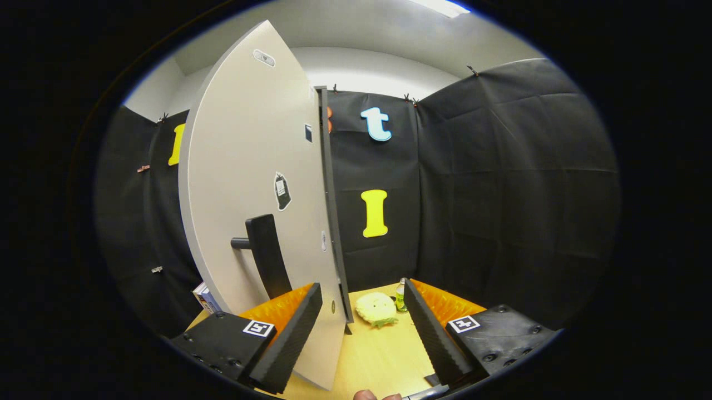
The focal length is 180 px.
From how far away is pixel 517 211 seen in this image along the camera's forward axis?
0.523 m

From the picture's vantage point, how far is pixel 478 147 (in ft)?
2.151

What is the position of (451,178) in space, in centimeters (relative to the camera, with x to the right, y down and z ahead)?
(45.3, -16.8, 82.4)

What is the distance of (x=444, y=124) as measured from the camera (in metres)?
0.799

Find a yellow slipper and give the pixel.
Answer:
(375, 308)

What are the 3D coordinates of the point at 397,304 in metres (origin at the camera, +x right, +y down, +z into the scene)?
(0.142, 0.432, 0.601)

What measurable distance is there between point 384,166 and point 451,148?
1.214 ft

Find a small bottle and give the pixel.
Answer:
(400, 295)

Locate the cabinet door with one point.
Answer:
(250, 183)

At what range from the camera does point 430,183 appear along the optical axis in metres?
0.962

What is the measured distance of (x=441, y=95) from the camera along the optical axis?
75.3cm

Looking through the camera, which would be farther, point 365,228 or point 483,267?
point 365,228

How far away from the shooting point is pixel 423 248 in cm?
99.4

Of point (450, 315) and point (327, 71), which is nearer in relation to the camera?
point (450, 315)

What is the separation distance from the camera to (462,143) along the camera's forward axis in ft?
2.386

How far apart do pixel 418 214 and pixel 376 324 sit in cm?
70.5

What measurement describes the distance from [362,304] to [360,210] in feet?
1.661

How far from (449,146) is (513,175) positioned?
381mm

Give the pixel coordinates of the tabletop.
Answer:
(378, 355)

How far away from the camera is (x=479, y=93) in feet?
1.779
